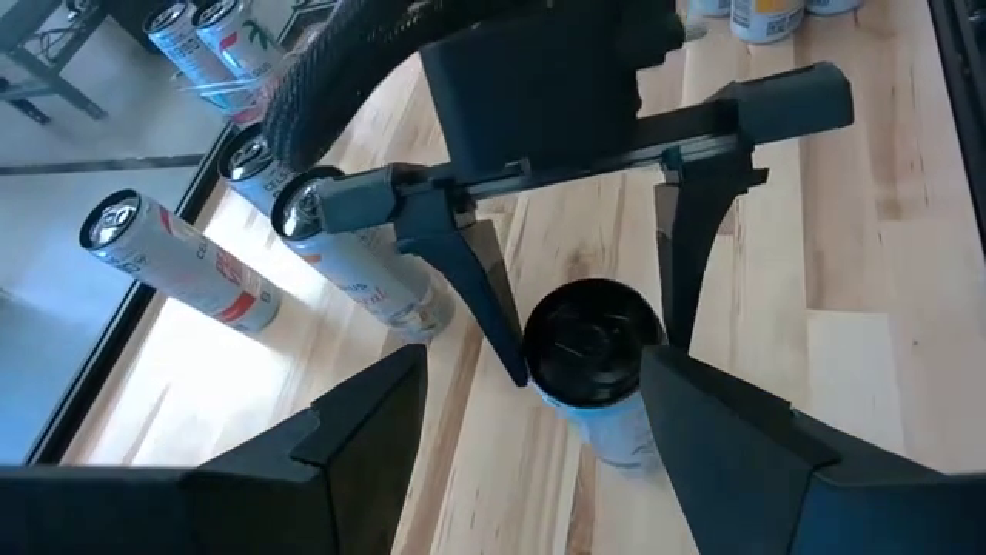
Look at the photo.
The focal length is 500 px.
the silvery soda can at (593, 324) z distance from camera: 0.20 meters
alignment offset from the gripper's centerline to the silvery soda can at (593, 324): right: 0.03 meters, down: 0.03 meters
